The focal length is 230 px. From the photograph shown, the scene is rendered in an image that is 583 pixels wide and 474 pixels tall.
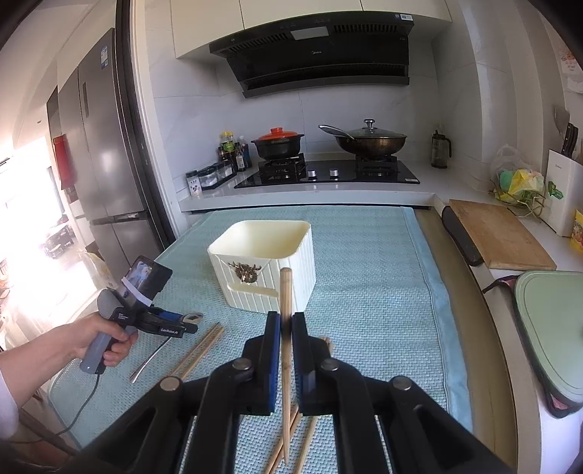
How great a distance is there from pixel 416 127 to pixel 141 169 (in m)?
1.347

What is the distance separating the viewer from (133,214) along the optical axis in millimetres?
994

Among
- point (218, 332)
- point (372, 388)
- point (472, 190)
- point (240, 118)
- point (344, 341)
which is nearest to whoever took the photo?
point (372, 388)

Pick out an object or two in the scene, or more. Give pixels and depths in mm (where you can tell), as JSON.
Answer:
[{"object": "cutting board", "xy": [497, 237]}, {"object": "holder", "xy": [265, 259], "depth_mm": 330}]

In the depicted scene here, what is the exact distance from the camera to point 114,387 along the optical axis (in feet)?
0.826

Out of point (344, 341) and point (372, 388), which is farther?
point (344, 341)

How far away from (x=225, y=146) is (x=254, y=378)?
4.288 feet

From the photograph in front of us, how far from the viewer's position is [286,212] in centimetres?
77.8

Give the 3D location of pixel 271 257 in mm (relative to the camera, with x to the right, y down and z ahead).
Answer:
(-38, 39, 448)

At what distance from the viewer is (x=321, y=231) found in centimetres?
63.3

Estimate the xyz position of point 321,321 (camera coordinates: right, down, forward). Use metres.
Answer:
(0.050, 0.137, 0.365)

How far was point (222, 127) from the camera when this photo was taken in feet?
4.092

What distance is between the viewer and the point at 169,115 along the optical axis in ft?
2.727

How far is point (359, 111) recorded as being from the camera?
3.535ft

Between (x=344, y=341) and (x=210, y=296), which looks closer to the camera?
(x=344, y=341)

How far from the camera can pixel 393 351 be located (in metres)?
0.287

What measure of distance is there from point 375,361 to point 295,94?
1272 millimetres

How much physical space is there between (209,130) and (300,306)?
1.133m
